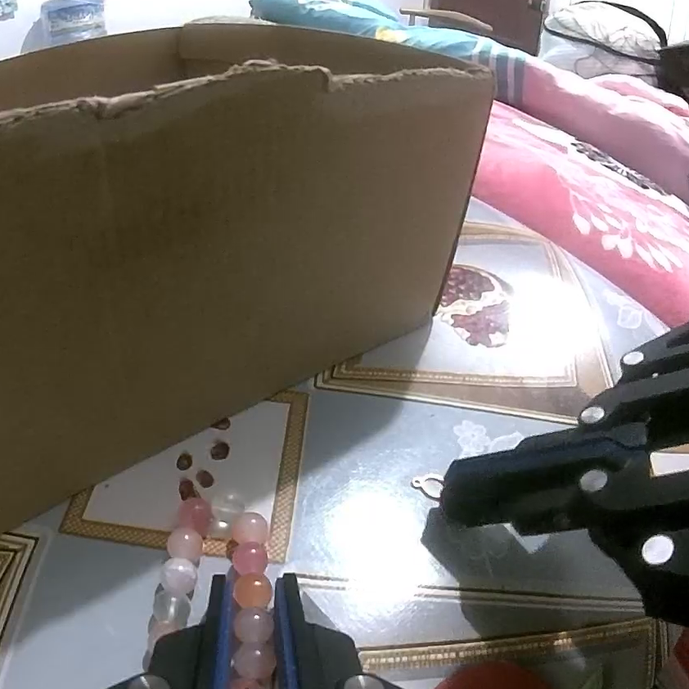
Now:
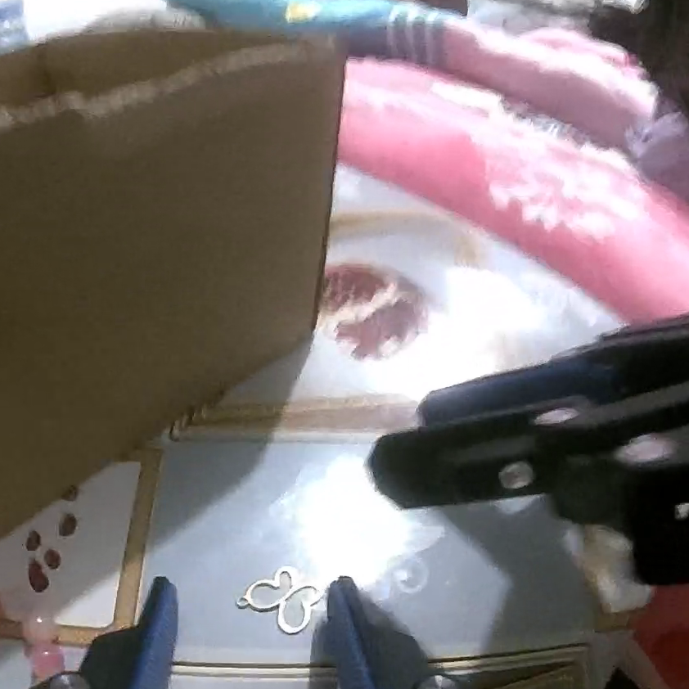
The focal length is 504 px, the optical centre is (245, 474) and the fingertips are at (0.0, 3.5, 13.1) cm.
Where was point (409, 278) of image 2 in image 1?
[511, 284]
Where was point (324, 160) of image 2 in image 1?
[470, 167]
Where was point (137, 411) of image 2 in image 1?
[284, 361]
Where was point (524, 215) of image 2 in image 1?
[604, 243]
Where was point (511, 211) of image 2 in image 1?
[592, 238]
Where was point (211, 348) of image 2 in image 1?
[355, 314]
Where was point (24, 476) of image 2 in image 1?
[177, 405]
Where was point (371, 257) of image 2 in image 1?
[477, 263]
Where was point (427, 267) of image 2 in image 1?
[526, 276]
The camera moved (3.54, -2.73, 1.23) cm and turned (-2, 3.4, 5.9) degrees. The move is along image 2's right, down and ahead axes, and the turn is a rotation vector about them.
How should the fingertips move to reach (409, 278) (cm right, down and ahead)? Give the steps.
Match in image 1: (511, 284)
Lens distortion: too large to triangulate
Depth by eye: about 20.3 cm
Right of the camera: about 7.3 cm
Down from the camera: about -8.7 cm
From the fingertips = (right, down, depth) - fingertips = (7.3, -8.7, 20.3) - (0.0, 3.5, 13.1) = (7.3, -12.2, 7.2) cm
Would the fingertips close on that exact spot? no
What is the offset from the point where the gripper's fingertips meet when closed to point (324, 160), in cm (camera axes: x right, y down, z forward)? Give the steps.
Match in image 1: (470, 167)
Lens distortion: too large to triangulate
Depth by eye: about 12.8 cm
Right of the camera: about 2.4 cm
Down from the camera: about -9.4 cm
From the fingertips = (right, down, depth) - fingertips = (2.4, -9.4, 12.8) - (0.0, 3.5, 13.1) = (2.4, -12.9, -0.3) cm
Would the fingertips close on that exact spot? no
